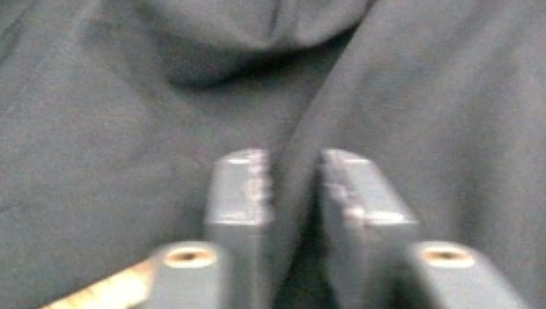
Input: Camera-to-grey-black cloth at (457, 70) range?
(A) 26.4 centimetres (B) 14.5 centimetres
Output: B
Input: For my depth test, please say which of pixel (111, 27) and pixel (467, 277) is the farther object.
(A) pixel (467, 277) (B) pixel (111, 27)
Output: B
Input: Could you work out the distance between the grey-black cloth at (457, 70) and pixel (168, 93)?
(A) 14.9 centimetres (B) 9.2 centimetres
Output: B
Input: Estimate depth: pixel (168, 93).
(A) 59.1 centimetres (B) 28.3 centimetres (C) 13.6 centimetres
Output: C
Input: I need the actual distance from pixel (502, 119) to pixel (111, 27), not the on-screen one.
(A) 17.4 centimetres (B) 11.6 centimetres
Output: B
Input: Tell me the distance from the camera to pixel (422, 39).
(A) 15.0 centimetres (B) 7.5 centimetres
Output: A
